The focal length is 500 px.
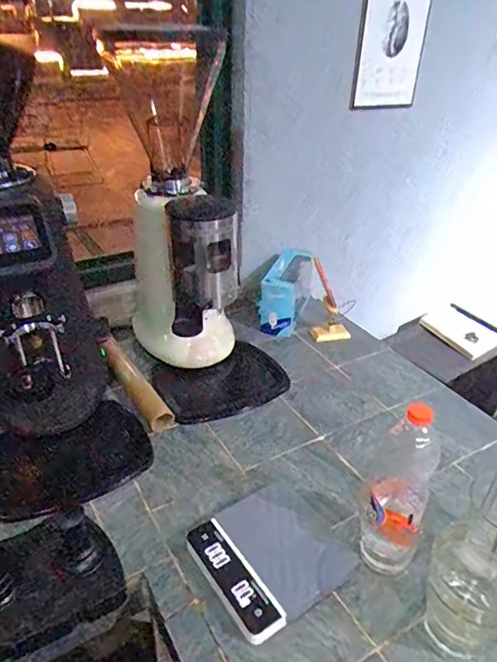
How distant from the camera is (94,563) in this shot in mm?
627

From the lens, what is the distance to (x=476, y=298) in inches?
92.44

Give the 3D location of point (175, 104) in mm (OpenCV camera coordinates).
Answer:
(-131, -408, 904)

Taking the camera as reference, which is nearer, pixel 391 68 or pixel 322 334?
pixel 322 334

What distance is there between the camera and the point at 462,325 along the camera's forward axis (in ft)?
5.507

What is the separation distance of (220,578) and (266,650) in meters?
0.094

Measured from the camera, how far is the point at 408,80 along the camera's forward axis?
4.186 feet

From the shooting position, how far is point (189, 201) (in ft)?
2.858

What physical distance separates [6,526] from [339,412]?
1.828 feet

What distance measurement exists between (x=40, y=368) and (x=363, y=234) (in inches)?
39.27

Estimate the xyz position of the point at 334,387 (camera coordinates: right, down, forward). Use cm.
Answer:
(16.6, 11.0, 97.3)

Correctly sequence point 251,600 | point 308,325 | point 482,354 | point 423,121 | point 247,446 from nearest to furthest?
point 251,600 < point 247,446 < point 308,325 < point 423,121 < point 482,354

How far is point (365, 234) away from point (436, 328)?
420 millimetres

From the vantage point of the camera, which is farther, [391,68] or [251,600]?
[391,68]

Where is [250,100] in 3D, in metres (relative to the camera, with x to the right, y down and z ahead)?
(0.004, -0.503, 1.095)

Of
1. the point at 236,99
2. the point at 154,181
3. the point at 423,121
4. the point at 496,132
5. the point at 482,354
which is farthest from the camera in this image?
the point at 496,132

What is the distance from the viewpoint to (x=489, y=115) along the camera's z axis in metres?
1.608

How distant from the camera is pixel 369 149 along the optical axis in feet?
4.395

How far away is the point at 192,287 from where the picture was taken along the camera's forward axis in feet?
2.948

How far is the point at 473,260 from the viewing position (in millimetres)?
2174

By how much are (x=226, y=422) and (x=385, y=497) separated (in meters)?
0.341

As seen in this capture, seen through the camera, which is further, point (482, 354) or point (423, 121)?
point (482, 354)

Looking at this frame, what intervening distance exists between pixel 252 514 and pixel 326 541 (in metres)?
0.103
